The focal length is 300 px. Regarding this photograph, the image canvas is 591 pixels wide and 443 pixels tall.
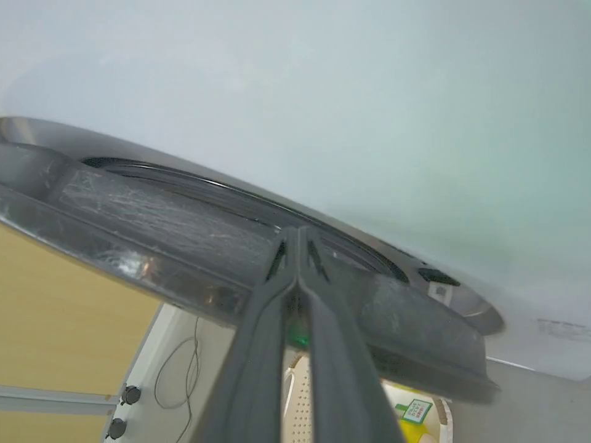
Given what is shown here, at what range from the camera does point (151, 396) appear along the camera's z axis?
3.549 feet

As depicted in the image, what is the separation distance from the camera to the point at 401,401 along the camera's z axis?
545 mm

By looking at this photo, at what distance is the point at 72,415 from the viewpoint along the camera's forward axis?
36.35 inches

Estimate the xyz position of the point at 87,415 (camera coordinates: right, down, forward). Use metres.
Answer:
(-0.686, 0.640, 0.957)

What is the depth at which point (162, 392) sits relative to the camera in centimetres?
105.6

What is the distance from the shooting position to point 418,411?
1.681 ft

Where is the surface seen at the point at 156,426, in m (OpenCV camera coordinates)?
(-0.470, 0.690, 0.995)

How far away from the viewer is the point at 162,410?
101.3 centimetres

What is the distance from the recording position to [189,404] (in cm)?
94.6

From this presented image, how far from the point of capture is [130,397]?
3.642 ft

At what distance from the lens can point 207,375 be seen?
96.1 centimetres

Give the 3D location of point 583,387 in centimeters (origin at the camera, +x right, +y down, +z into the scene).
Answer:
(44.3, 25.6, 45.0)
